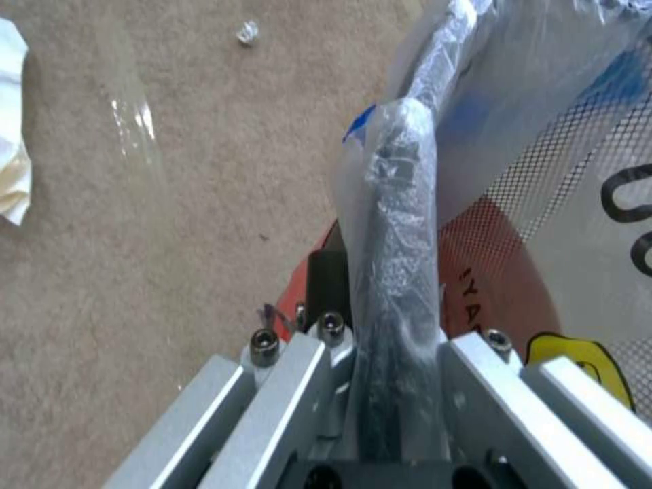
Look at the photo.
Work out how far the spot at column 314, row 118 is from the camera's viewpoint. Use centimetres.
52.4 centimetres
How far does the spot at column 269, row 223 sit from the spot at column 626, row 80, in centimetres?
36.8 centimetres
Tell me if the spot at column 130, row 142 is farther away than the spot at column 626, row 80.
Yes
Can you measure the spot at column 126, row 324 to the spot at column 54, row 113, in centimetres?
22.3 centimetres
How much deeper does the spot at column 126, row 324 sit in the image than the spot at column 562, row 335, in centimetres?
16.7 centimetres
